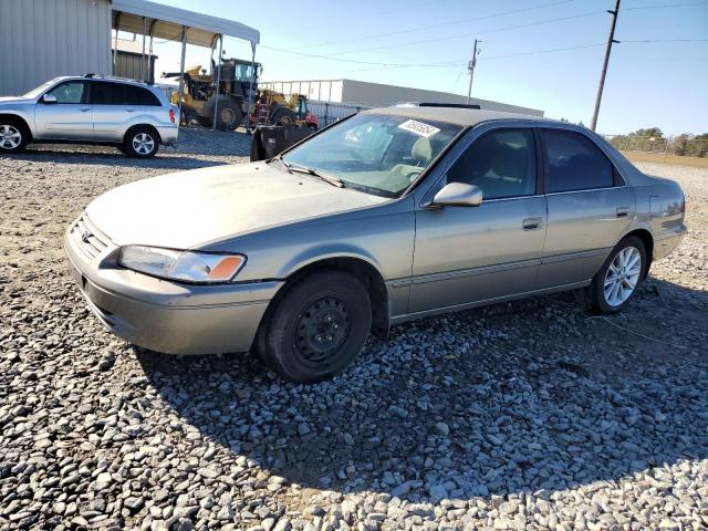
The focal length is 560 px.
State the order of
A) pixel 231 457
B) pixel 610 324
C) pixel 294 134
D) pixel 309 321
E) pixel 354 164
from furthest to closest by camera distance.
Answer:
pixel 294 134, pixel 610 324, pixel 354 164, pixel 309 321, pixel 231 457

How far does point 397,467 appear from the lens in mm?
2648

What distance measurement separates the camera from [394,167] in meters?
3.77

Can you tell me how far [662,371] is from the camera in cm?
399

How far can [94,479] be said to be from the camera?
2342 millimetres

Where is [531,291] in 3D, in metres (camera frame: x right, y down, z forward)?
(1.36, 0.20, 4.27)

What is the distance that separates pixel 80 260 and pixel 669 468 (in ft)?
11.0

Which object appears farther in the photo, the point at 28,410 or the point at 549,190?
the point at 549,190

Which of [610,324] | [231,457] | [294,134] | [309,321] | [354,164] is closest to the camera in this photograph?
[231,457]

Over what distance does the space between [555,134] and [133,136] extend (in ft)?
35.5

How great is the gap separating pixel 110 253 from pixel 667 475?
3.08 meters

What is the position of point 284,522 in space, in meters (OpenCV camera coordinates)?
(-0.28, 1.03, 2.23)

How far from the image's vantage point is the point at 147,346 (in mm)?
2871

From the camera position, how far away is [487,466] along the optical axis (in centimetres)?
272

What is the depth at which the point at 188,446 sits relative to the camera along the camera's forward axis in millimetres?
2625

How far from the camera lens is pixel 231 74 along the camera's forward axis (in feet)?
78.2

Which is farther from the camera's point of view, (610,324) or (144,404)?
(610,324)

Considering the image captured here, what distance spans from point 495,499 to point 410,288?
1.38 meters

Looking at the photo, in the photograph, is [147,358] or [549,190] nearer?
[147,358]

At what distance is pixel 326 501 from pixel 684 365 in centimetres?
311

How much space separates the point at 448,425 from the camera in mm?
3023

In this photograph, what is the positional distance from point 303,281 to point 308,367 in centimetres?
53

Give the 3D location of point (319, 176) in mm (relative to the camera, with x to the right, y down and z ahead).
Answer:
(-242, -619, 3869)
